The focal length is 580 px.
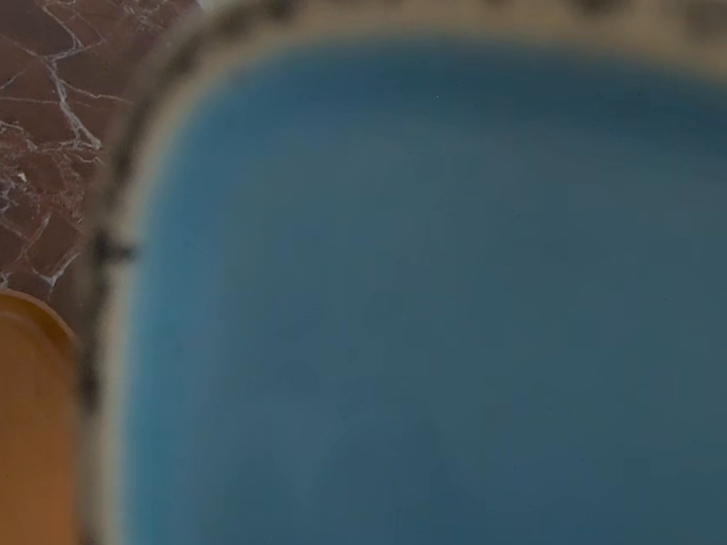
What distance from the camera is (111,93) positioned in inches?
20.30

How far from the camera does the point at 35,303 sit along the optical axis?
358 millimetres

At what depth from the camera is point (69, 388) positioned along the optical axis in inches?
14.10

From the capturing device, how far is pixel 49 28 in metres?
0.504

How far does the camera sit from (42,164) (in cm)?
43.0

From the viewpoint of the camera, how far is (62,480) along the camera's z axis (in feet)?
1.087
